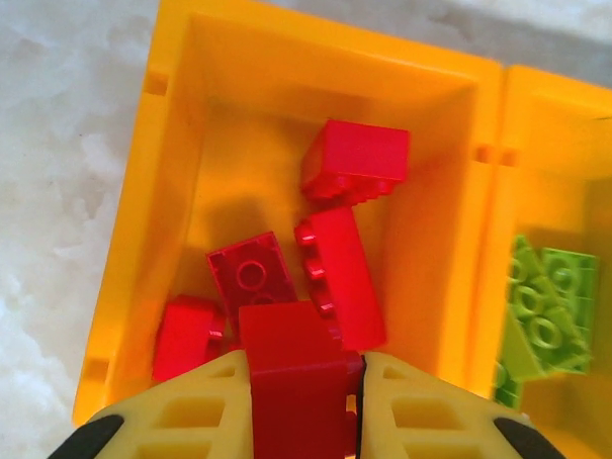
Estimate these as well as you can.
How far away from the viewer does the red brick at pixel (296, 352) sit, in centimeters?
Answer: Somewhere near 8.0 centimeters.
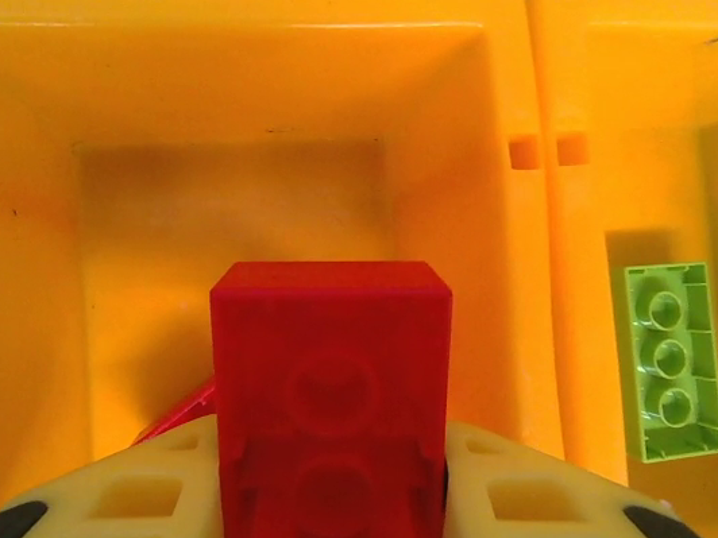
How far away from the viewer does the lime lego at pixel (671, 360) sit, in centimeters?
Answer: Somewhere near 18.6 centimeters.
